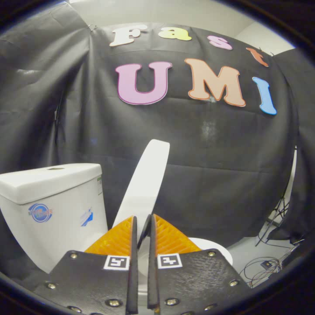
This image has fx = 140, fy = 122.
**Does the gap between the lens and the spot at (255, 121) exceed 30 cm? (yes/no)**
yes

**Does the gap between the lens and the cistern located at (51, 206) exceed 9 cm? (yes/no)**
yes

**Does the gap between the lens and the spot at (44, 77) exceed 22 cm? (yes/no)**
yes

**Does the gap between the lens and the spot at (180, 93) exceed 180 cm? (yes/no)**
no

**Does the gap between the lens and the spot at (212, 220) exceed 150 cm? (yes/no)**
no

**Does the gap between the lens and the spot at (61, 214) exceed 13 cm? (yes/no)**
yes

